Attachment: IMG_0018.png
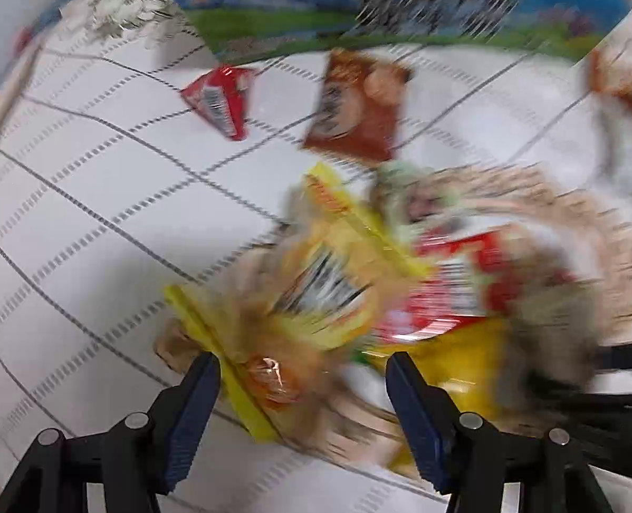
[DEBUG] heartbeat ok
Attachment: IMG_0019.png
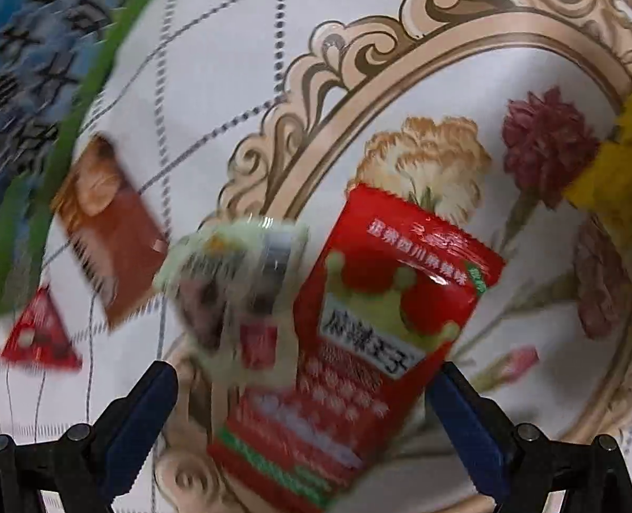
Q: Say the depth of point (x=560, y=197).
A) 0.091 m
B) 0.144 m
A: A
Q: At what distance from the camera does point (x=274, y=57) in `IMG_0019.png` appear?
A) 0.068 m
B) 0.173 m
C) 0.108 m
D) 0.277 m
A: C
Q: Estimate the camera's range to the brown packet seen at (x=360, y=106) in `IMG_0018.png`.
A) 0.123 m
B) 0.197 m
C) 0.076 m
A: B
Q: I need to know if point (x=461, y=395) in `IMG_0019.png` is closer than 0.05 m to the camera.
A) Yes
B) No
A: B
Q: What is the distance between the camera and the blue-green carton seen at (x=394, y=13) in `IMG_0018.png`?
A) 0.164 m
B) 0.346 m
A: A
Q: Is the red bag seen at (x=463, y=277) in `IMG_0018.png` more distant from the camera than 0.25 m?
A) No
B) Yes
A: A
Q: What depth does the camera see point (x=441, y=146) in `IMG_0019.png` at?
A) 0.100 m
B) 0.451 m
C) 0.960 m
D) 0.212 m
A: A
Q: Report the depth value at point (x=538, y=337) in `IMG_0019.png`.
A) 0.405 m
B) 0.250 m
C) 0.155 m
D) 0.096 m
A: D
